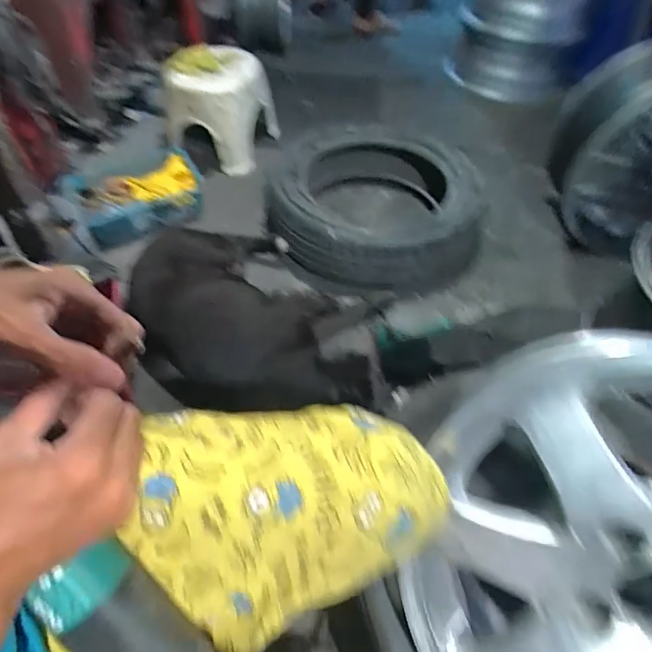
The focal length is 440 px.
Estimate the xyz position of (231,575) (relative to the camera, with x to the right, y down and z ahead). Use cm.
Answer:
(-7.0, 18.6, 32.5)

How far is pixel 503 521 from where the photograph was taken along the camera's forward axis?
1.263ft

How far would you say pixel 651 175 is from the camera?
3.185 ft

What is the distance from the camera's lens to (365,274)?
0.978 metres

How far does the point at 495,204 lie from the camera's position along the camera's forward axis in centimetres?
111.7

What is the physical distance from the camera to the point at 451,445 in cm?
40.9

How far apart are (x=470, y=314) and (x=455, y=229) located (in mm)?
198

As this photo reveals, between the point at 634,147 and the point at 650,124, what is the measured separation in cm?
4.8

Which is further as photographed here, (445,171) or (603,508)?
(445,171)

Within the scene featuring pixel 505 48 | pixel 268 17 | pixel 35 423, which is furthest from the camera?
pixel 268 17

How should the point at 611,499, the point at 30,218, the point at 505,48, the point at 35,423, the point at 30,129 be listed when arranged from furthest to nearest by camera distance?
the point at 505,48, the point at 30,129, the point at 30,218, the point at 611,499, the point at 35,423

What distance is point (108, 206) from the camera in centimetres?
107.1

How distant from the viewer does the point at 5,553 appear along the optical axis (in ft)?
0.712

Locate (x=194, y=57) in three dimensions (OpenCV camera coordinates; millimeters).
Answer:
(-382, -783, 1266)

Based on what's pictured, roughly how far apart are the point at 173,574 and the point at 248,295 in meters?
0.583

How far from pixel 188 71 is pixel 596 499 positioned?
1.439m

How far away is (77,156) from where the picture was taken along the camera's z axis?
1401 mm

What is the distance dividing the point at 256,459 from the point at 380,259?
67.2cm

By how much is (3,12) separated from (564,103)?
126.3 centimetres

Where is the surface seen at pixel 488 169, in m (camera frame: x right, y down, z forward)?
(0.420, -0.407, 1.128)

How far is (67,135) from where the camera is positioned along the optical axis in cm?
135.5

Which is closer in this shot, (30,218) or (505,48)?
(30,218)

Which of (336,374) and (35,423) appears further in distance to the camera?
(336,374)
